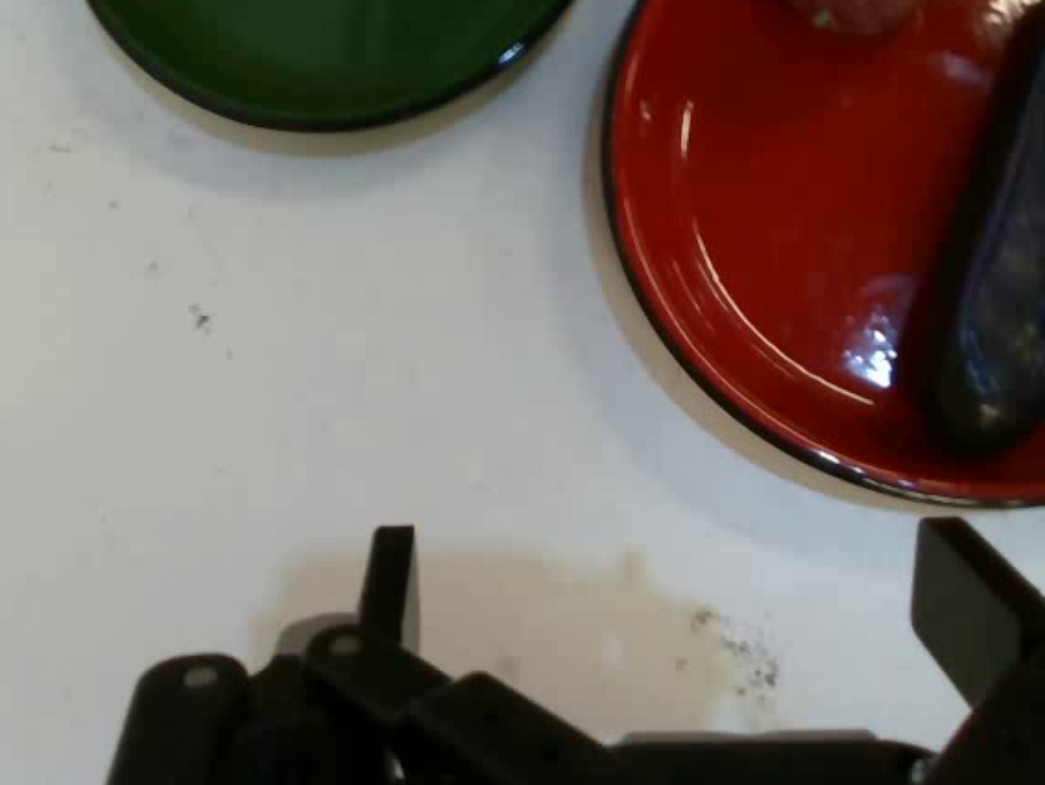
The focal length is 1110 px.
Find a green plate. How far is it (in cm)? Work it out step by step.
Position in the image: (288, 23)
Opposite edges: (104, 24), (551, 24)
Span in pixels = 551 - 104 = 447 px
Real span: about 16.9 cm
Depth = focal length * real span / span in pixels = 1110 * 16.9 / 447 = 42.0 cm
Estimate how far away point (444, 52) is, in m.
0.43
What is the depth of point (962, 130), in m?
0.40
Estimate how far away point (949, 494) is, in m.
0.36
